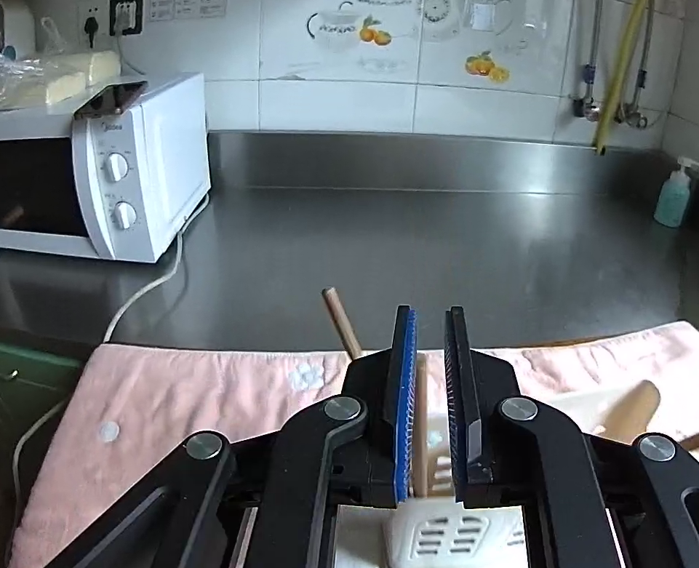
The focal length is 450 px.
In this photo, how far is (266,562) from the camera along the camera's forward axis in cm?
5.4

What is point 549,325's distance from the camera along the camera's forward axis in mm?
566

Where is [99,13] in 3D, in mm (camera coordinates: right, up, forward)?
(-585, 543, 742)

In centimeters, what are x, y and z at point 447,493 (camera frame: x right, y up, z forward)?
(4.7, -11.3, 21.8)

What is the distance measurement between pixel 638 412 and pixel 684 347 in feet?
1.024

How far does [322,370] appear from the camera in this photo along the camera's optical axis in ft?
1.618

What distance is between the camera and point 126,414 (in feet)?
1.381

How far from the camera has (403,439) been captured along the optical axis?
82 mm

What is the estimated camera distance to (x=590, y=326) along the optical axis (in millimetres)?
558

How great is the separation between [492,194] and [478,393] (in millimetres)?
931

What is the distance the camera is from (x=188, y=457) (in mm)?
76

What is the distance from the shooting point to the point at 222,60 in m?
0.821

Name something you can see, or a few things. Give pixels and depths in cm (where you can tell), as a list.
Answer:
- thick wooden handle [633, 409]: 27.0 cm
- white microwave [85, 172]: 56.1 cm
- cream slotted utensil holder [449, 535]: 24.8 cm
- thin wooden stick [422, 427]
- pink towel [193, 399]: 44.9 cm
- steel counter [426, 232]: 79.1 cm

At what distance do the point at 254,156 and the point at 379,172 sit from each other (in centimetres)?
27.3

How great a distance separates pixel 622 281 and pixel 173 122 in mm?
788

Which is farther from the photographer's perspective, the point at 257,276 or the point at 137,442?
the point at 257,276

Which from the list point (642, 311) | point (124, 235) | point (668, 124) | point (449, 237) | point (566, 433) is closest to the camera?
point (566, 433)
